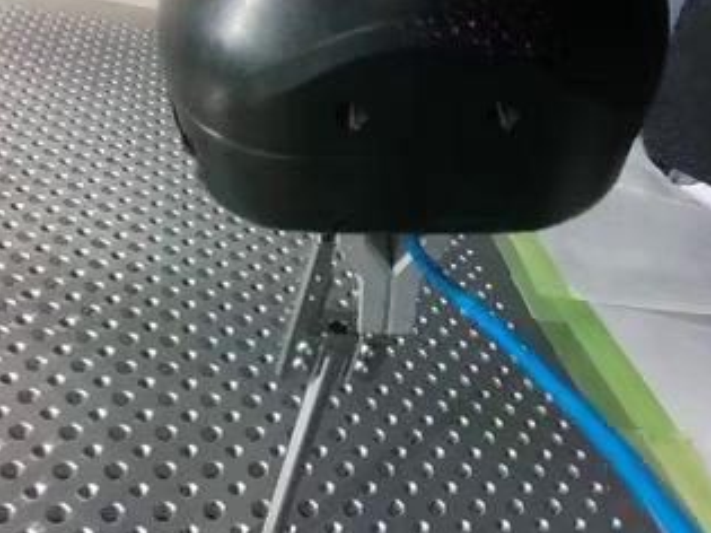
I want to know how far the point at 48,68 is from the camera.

~56.8 centimetres

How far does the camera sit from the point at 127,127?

~52.2 centimetres

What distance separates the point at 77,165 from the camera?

~45.9 centimetres

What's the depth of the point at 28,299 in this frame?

~35.3 centimetres

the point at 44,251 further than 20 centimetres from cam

Yes

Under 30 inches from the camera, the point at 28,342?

Yes

